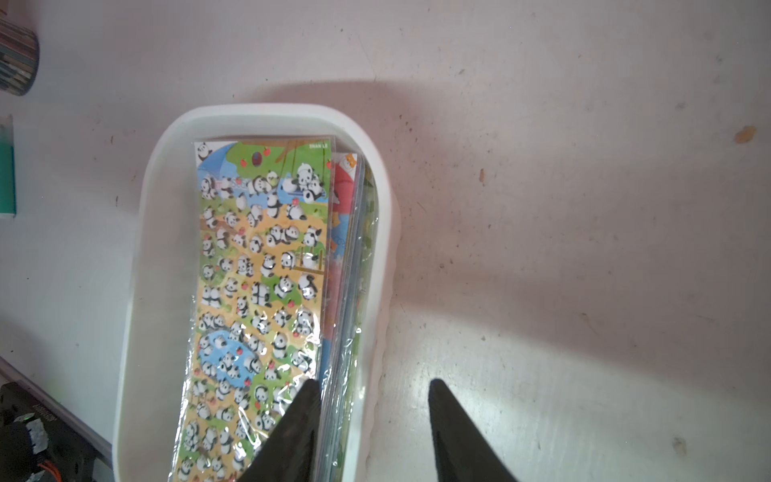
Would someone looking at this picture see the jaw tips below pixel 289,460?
No.

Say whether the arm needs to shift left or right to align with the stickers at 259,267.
left

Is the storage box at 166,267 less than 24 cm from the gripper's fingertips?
Yes.

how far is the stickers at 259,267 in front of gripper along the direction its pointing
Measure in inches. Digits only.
3.3

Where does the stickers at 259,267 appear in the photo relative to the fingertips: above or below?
Above.

